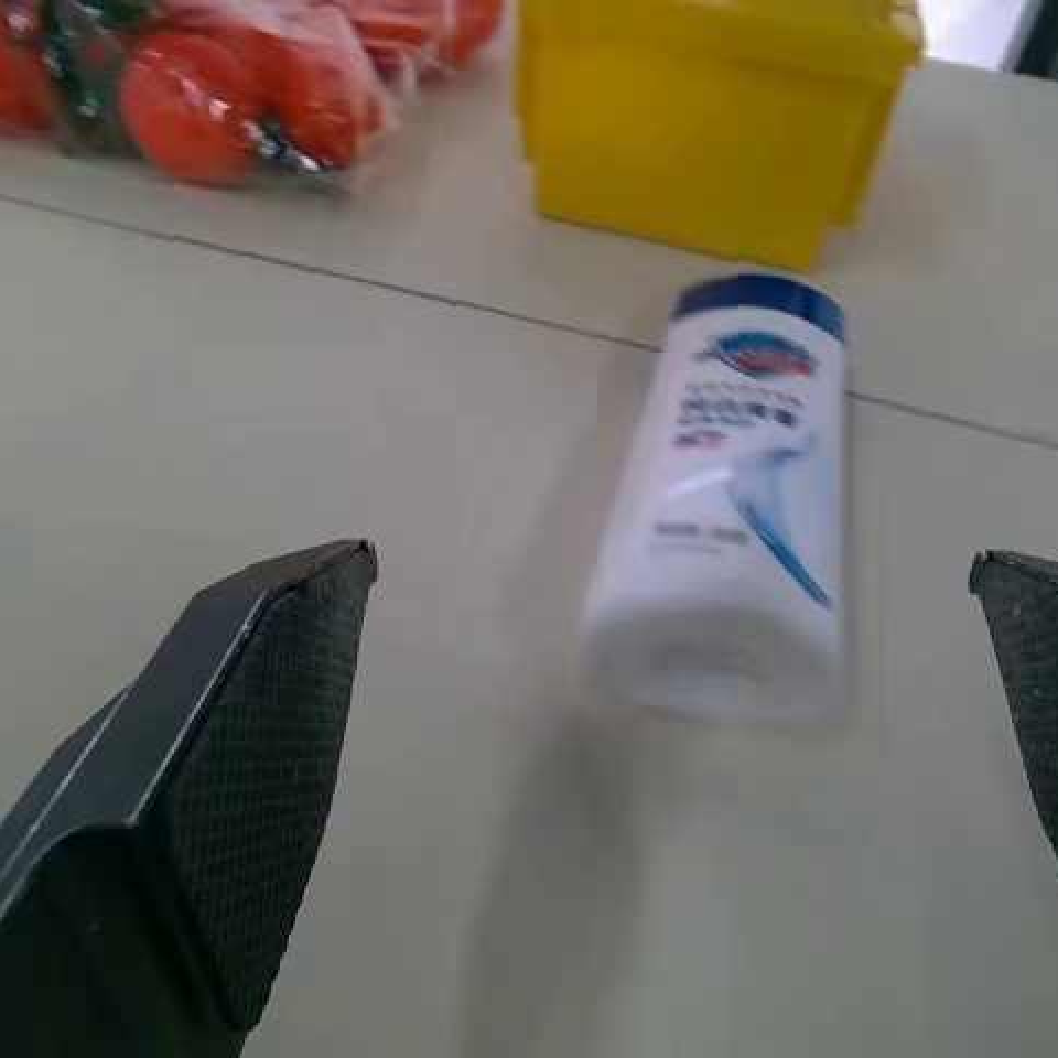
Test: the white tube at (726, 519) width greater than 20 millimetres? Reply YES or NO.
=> YES
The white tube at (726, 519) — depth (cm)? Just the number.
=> 15.8
